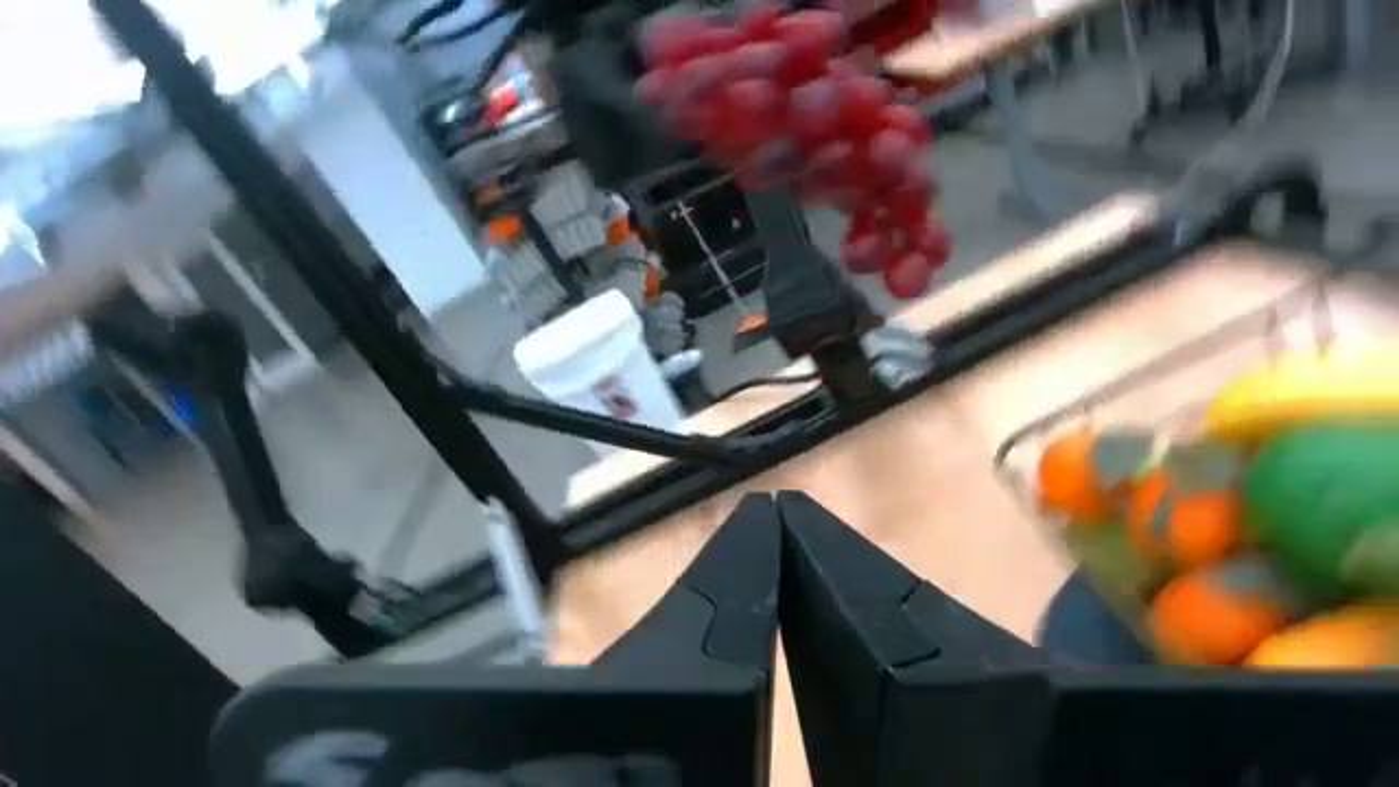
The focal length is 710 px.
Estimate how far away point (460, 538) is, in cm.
292.0
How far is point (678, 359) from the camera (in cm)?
291.6
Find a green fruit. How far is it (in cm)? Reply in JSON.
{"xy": [1319, 482], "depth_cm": 25.4}
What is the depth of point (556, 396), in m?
2.474
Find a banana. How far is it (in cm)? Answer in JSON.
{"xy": [1338, 383], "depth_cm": 29.0}
